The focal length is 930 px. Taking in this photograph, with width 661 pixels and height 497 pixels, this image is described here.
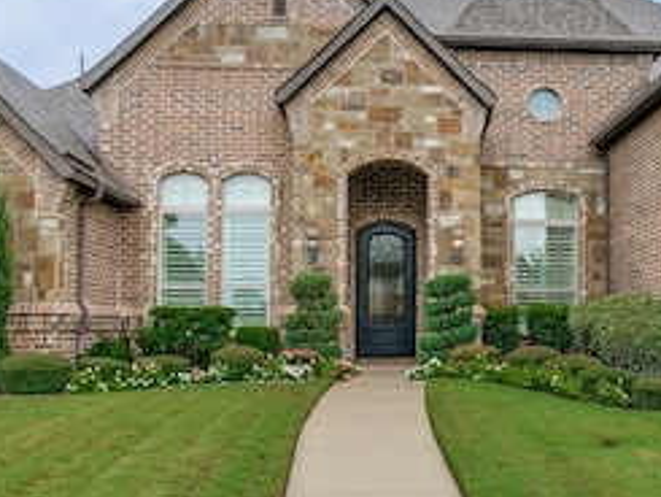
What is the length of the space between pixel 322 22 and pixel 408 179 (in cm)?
344

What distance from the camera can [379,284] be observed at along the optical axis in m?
18.9

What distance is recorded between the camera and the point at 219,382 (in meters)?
14.0

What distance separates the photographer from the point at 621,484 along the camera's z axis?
6490 millimetres

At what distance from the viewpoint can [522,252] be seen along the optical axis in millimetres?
18025

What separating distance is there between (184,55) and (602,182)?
8408mm

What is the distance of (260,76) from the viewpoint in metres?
18.1

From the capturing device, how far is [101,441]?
333 inches

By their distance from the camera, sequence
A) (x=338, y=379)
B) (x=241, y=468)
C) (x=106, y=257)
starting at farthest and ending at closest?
(x=106, y=257) → (x=338, y=379) → (x=241, y=468)

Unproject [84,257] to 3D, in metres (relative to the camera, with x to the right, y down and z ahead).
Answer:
(-3.96, 0.17, 15.96)

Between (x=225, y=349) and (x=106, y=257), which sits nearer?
(x=225, y=349)

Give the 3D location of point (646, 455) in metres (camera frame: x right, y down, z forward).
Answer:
(2.63, 1.72, 7.41)

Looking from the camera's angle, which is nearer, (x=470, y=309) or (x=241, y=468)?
(x=241, y=468)

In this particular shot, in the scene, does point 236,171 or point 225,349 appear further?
point 236,171

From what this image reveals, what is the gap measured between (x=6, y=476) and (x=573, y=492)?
4102 mm

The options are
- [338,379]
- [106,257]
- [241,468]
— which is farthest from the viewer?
[106,257]

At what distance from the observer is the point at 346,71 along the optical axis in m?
16.2

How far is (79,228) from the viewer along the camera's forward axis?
51.6 ft

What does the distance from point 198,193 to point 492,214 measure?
5.66 metres

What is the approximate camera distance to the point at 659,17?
22.1 metres

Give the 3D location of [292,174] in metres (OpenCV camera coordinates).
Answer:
(-0.61, -1.30, 16.59)

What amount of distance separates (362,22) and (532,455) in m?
10.2

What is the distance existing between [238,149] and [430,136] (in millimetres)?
3877
